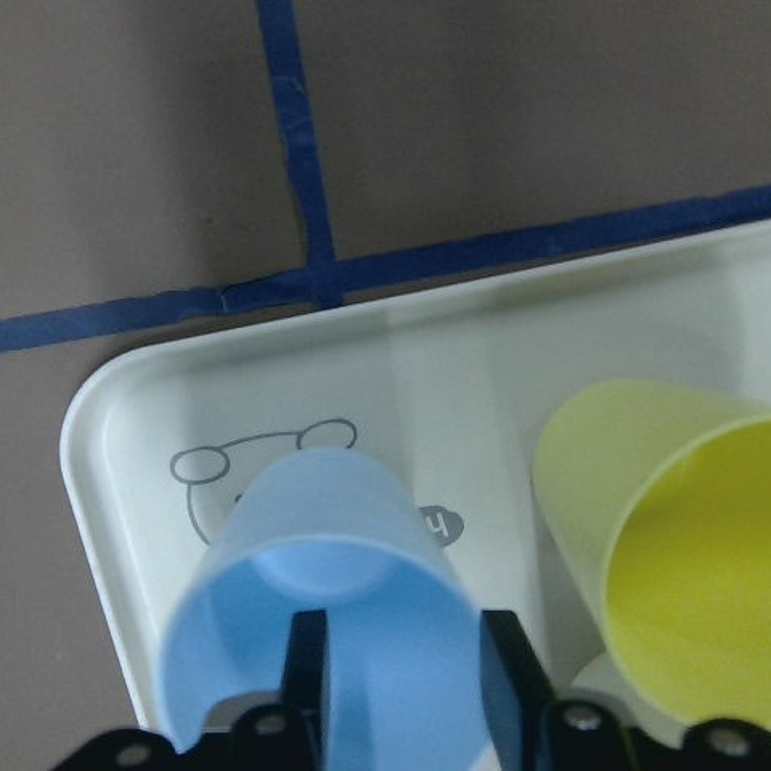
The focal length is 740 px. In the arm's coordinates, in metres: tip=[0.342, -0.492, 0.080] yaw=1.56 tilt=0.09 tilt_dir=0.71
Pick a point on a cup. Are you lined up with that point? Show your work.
Cup: at (326, 554)
Where the gripper would land: (371, 520)
Gap right in the picture ≈ -0.015 m
Gap up in the picture ≈ -0.009 m
Picture right, in the arm's axes = (cos(yaw), sin(yaw)) = (cos(1.56), sin(1.56)) = (0.011, 1.000)
Picture up, in the arm's axes = (-sin(yaw), cos(yaw)) = (-1.000, 0.011)
Move = gap right × picture right + gap up × picture up = -0.015 × (0.011, 1.000) + (-0.009) × (-1.000, 0.011) = (0.009, -0.015) m
Goal = tip + move = (0.342, -0.492) + (0.009, -0.015) = (0.351, -0.507) m
Distance to move = √(0.009² + (-0.015)²) = 0.017 m
Lined up (within 0.02 m)? 0.017 < 0.02, so yes
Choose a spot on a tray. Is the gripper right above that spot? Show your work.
Tray: at (101, 482)
Where the gripper would land: (371, 520)
Gap right in the picture ≈ -0.083 m
Gap up in the picture ≈ 0.017 m
Picture right, in the arm's axes = (cos(yaw), sin(yaw)) = (cos(1.56), sin(1.56)) = (0.011, 1.000)
Picture up, in the arm's axes = (-sin(yaw), cos(yaw)) = (-1.000, 0.011)
Move = gap right × picture right + gap up × picture up = -0.083 × (0.011, 1.000) + 0.017 × (-1.000, 0.011) = (-0.018, -0.083) m
Goal = tip + move = (0.342, -0.492) + (-0.018, -0.083) = (0.324, -0.575) m
Distance to move = √((-0.018)² + (-0.083)²) = 0.085 m
Lined up (within 0.02 m)? 0.085 ≥ 0.02, so no
